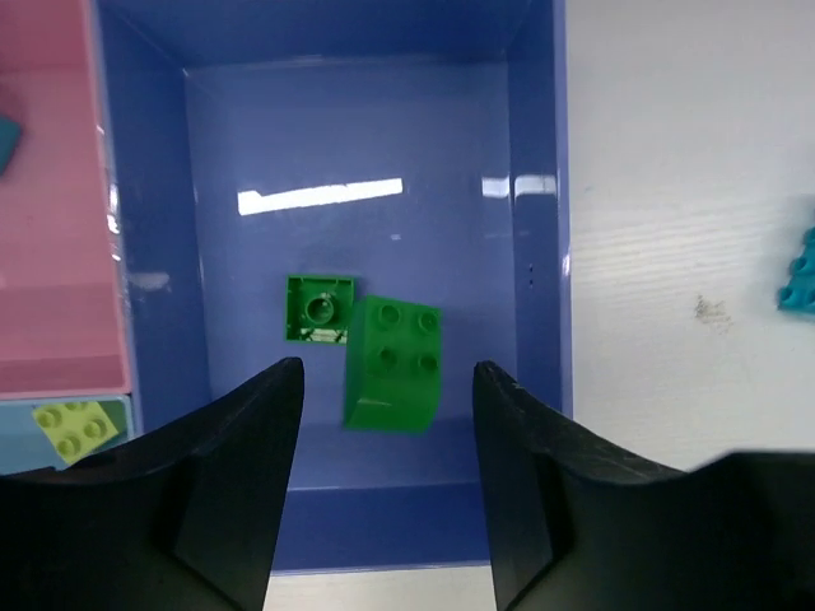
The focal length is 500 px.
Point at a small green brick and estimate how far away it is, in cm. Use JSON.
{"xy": [318, 299], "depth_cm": 24.2}
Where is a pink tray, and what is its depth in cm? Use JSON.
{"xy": [64, 346], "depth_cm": 25.6}
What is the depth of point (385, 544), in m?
0.209
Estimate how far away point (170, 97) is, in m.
0.225
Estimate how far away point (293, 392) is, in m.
0.139
